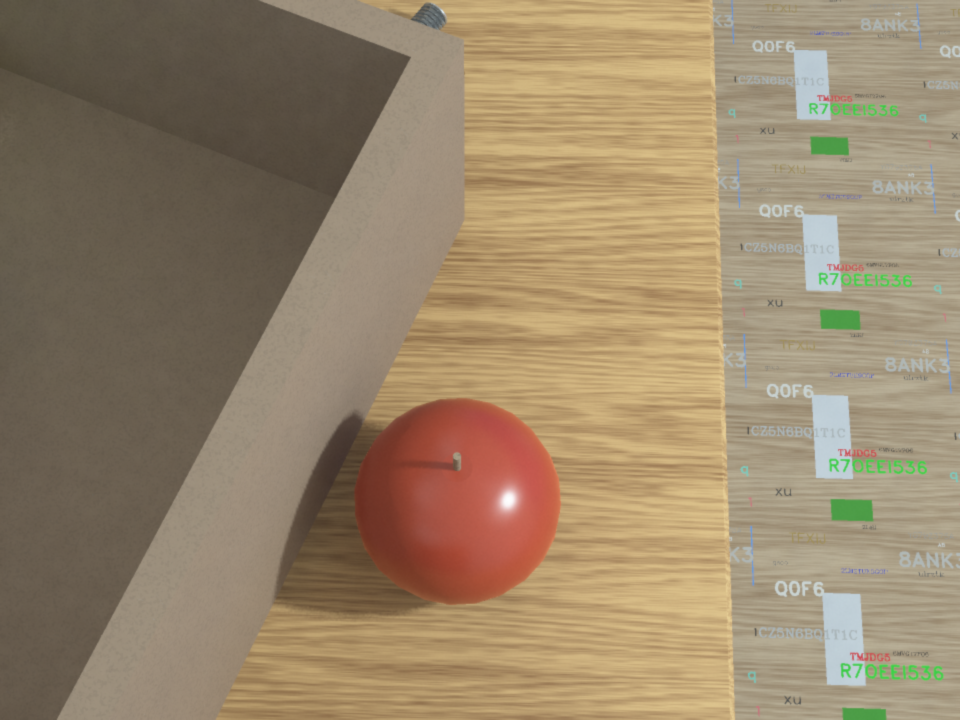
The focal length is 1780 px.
**Question:** What's the distance to pixel x=236, y=285 from the camera position, in cm? A rough figure will do.
**Answer:** 66

**Question:** Tell me how far it is between pixel x=236, y=285 and pixel x=250, y=537. (Unit: cm) A rough figure will do.
**Answer:** 14

**Question:** Report the depth value at pixel x=49, y=634. (Unit: cm) A rough figure will do.
**Answer:** 61

**Question:** Quick one: how much further out is pixel x=426, y=488 than pixel x=63, y=712, in cm? A rough figure will do.
**Answer:** 9

**Question:** I'd like the distance from the camera to pixel x=250, y=537. (Unit: cm) A rough figure will do.
**Answer:** 55

